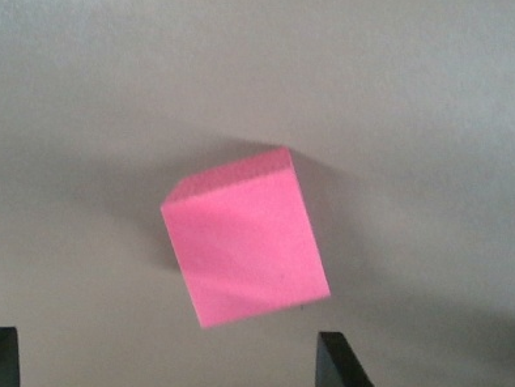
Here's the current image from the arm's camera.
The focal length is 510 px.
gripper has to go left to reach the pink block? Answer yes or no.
no
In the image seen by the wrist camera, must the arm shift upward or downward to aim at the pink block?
up
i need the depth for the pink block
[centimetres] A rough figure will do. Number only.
22
